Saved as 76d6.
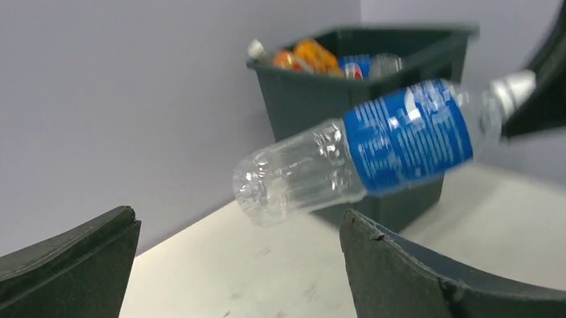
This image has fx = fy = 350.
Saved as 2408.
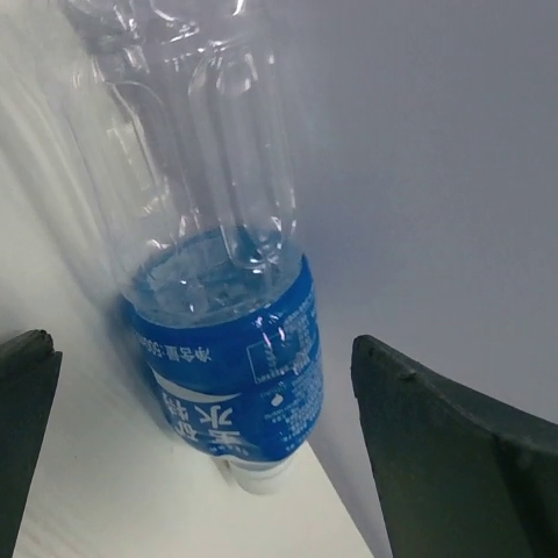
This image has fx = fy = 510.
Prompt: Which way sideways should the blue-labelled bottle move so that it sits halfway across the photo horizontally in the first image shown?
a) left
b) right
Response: a) left

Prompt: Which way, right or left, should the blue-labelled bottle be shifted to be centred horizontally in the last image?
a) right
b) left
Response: a) right

